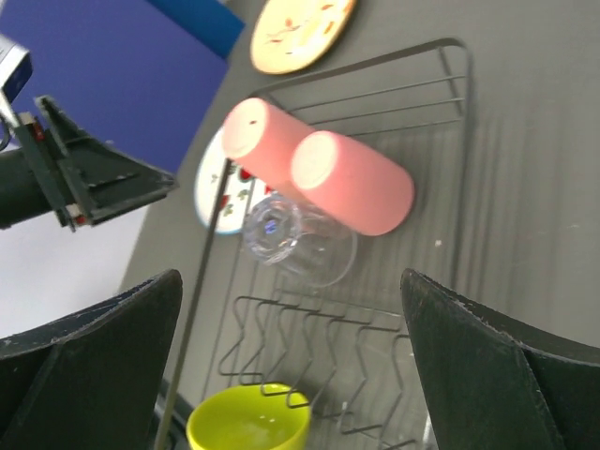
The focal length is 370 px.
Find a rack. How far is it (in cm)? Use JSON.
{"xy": [334, 342], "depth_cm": 39.2}
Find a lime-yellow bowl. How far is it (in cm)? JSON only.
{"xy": [238, 417], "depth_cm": 37.1}
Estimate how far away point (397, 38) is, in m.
0.449
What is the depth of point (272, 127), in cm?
32.3
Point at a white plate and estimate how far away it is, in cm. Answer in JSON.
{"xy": [242, 185], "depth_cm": 55.3}
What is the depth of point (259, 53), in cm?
59.4
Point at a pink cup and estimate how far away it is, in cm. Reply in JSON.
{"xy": [361, 187], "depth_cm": 30.4}
